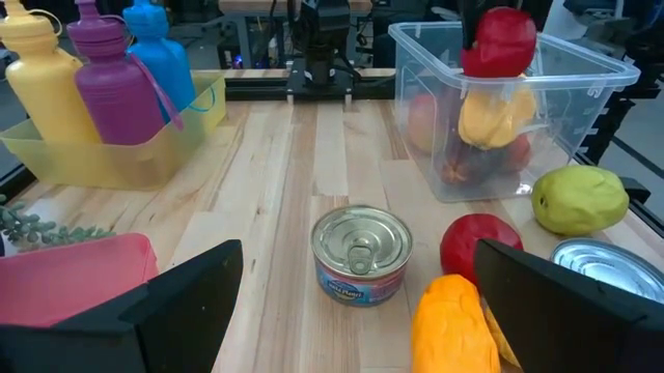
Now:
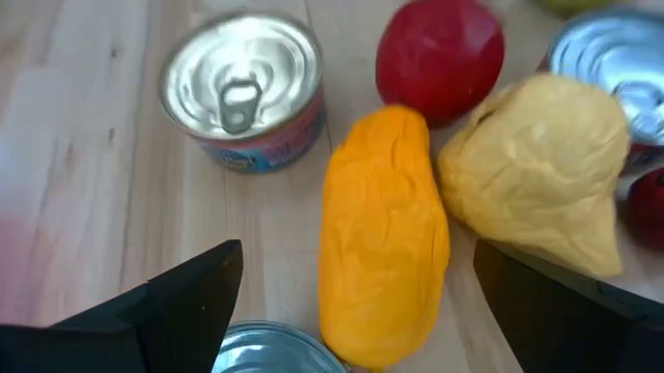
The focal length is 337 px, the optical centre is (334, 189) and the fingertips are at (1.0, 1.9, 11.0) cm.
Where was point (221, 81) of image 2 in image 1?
[348, 242]
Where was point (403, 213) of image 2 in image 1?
[471, 338]
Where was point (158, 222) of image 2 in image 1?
[284, 327]
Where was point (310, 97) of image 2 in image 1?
[404, 262]
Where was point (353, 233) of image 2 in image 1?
[441, 346]
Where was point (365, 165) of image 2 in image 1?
[444, 305]
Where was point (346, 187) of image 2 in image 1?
[433, 317]
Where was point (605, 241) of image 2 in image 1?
out of view
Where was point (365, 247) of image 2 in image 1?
[449, 356]
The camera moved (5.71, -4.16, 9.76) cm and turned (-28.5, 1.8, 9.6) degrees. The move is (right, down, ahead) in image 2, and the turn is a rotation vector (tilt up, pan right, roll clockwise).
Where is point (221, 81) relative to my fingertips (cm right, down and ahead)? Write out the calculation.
In image 1: (348, 242)
Lens distortion: small
Corrected for the turn = (348, 242) rotated by (28.5, -1.8, -9.6) degrees = (332, 68)
Parallax in x = 332 - 221 = 111 px
Pixels from centre = 332 - 334 = -2 px
Depth = (focal length * move right - pixels from centre * move ahead) / parallax = (337 * 5.71 - (-2) * 9.76) / 111 = (1924.27 - (-19.52)) / 111 = 1943.79 / 111 = 17.5 cm
Right of the camera = (x - centre x) * depth / focal length = (221 - 334) * 17.5 / 337 = -5.9 cm
Down from the camera = (y - centre y) * depth / focal length = (81 - 189) * 17.5 / 337 = -5.6 cm
From the fingertips = (right, down, depth) - fingertips = (-5.9, -5.6, 17.5) - (1.0, 1.9, 11.0) = (-6.9, -7.5, 6.5) cm
Between the fingers? no
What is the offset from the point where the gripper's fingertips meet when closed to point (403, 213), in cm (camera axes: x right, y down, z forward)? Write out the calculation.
In image 1: (471, 338)
Lens distortion: small
Corrected for the turn = (471, 338) rotated by (28.5, -1.8, -9.6) degrees = (457, 140)
Parallax in y = 140 - 213 = -73 px
Pixels from centre = 140 - 189 = -49 px
Depth = (focal length * move down - pixels from centre * move ahead) / parallax = (337 * (-4.16) - (-49) * 9.76) / (-73) = (-1401.92 - (-478.24)) / (-73) = -923.68 / (-73) = 12.7 cm
Right of the camera = (x - centre x) * depth / focal length = (403 - 334) * 12.7 / 337 = 2.6 cm
Down from the camera = (y - centre y) * depth / focal length = (213 - 189) * 12.7 / 337 = 0.9 cm
From the fingertips = (right, down, depth) - fingertips = (2.6, 0.9, 12.7) - (1.0, 1.9, 11.0) = (1.6, -1.0, 1.7) cm
Between the fingers? no
